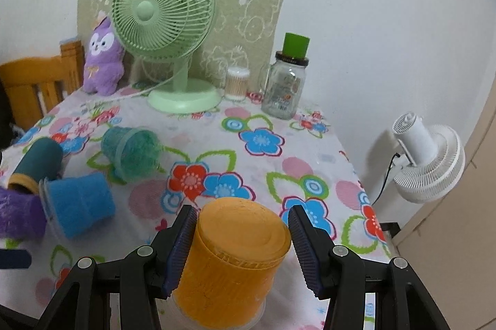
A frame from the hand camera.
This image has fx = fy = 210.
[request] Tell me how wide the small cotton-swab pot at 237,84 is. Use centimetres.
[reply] 5.4 cm.
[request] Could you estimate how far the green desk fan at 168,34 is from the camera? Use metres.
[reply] 0.287 m.
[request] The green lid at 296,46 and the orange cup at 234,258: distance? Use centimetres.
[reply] 40.7 cm.
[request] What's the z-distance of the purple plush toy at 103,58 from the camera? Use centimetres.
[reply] 40.5 cm.
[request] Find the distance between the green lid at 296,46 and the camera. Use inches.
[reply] 14.7 in.
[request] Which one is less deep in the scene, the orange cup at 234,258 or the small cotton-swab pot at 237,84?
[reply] The orange cup.
